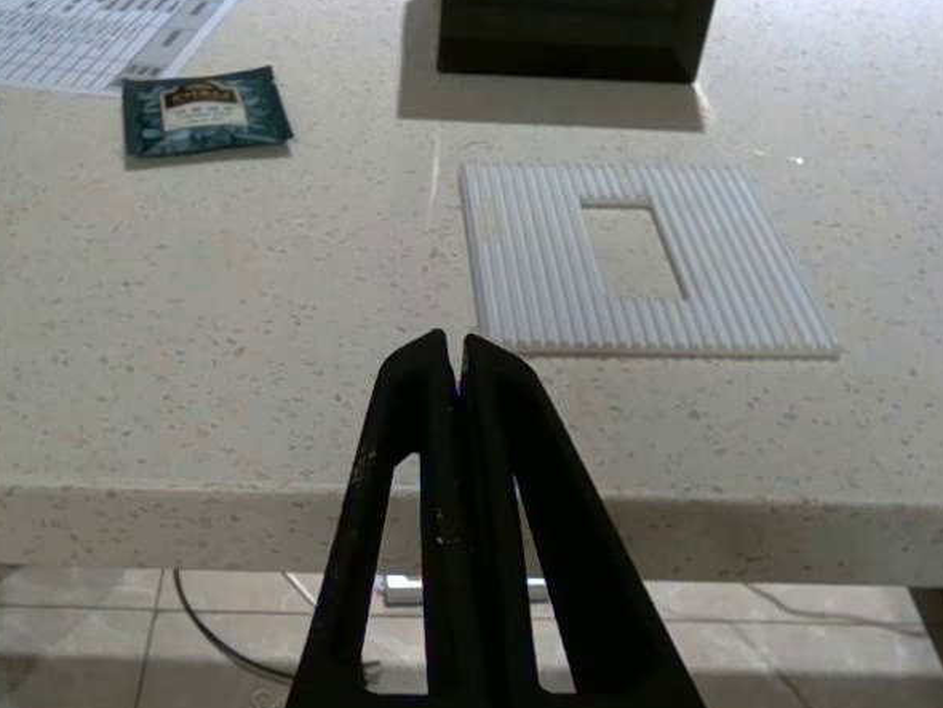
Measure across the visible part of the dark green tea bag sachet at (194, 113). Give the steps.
Actual span ≈ 7.3 cm
Edges: (125, 120), (281, 105)
Apparent span = √((281 - 125)² + (120 - 105)²) = 157 px
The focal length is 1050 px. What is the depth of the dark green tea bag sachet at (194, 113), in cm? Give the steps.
Depth = focal length · actual span / apparent span = 1050 · 7.3 / 157 = 48.8 cm
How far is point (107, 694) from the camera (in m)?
1.248
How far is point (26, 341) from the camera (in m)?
0.369
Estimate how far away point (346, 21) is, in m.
0.586
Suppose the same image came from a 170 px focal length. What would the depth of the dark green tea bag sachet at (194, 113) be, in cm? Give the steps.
Depth = focal length · actual span / apparent span = 170 · 7.3 / 157 = 7.9 cm
